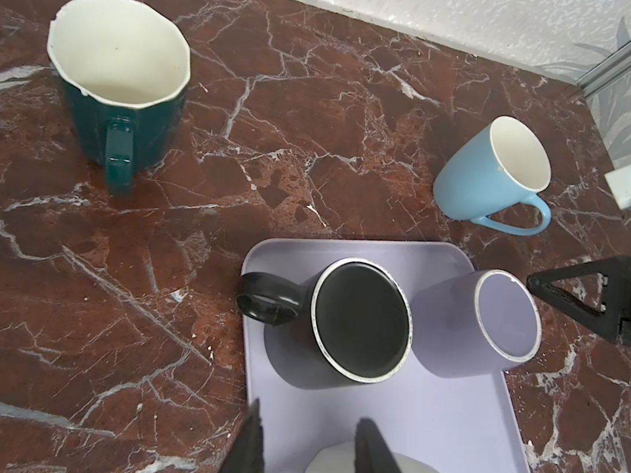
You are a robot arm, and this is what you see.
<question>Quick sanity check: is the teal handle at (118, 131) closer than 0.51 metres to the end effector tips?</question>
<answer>Yes.</answer>
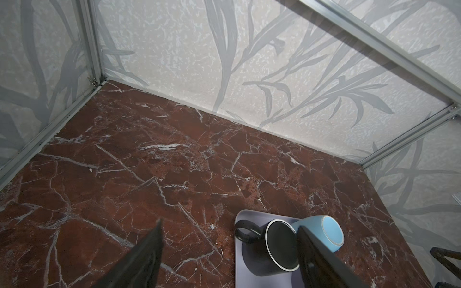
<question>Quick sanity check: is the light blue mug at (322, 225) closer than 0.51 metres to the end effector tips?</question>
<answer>Yes.</answer>
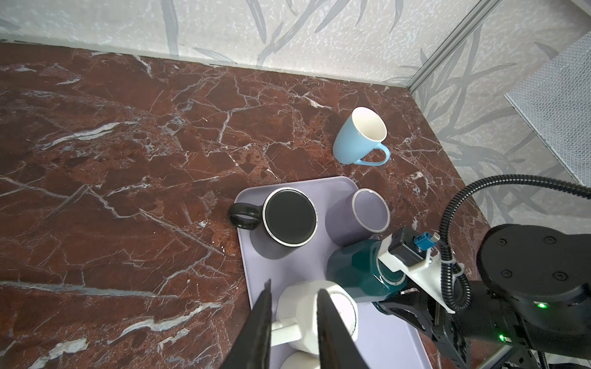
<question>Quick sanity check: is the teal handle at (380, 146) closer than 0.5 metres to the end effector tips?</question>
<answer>Yes.</answer>
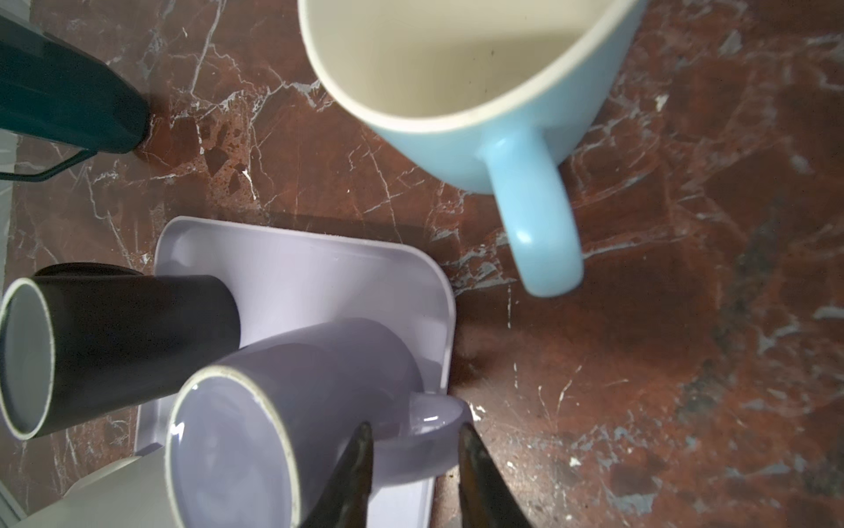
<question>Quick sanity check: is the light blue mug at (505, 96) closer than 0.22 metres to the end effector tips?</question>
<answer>Yes.</answer>
